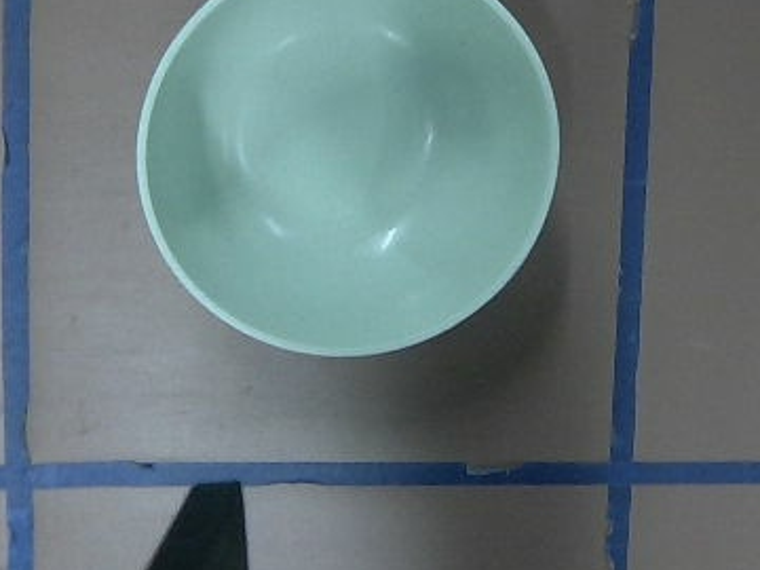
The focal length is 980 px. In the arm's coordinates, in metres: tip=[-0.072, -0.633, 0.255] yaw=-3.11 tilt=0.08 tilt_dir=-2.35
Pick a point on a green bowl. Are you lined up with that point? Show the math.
Green bowl: at (351, 127)
Going straight down, the gripper lands at: (465, 274)
Gap right in the picture ~ -0.043 m
Gap up in the picture ~ 0.053 m
Picture right, in the arm's axes = (cos(yaw), sin(yaw)) = (cos(-3.11), sin(-3.11)) = (-1.000, -0.032)
Picture up, in the arm's axes = (-sin(yaw), cos(yaw)) = (0.032, -1.000)
Move = gap right * picture right + gap up * picture up = -0.043 * (-1.000, -0.032) + 0.053 * (0.032, -1.000) = (0.045, -0.052) m
Goal = tip + move = (-0.072, -0.633) + (0.045, -0.052) = (-0.027, -0.685) m
Distance to move = sqrt(0.045**2 + (-0.052)**2) = 0.069 m
Lined up (within 0.02 m)? 0.069 >= 0.02, so no
